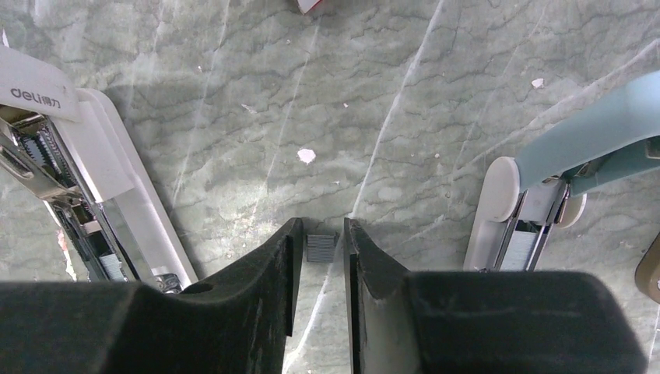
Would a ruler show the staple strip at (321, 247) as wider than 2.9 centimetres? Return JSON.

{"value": false}

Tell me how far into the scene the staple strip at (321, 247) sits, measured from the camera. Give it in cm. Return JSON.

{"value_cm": 15.5}

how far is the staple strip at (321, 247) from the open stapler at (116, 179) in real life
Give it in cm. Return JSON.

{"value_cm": 8.8}

